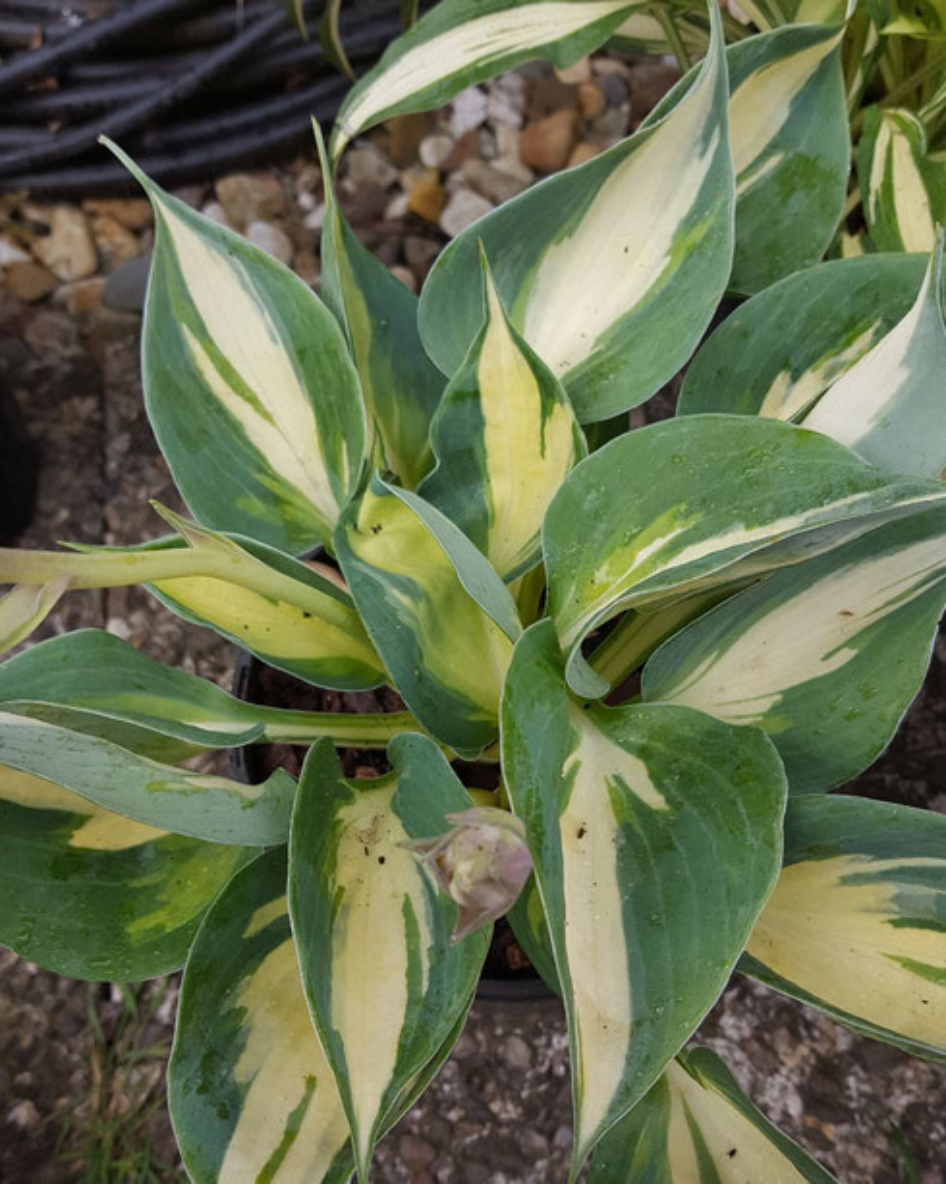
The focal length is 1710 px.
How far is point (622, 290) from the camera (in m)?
0.50
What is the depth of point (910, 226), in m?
0.60
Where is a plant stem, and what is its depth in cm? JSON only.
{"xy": [333, 727], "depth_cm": 51.3}
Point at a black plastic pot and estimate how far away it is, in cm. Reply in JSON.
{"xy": [253, 771], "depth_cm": 55.0}
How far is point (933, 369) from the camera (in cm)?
43.0
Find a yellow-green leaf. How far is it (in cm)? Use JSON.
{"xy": [379, 928], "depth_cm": 44.6}
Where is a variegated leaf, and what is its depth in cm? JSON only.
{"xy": [638, 866], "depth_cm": 42.0}
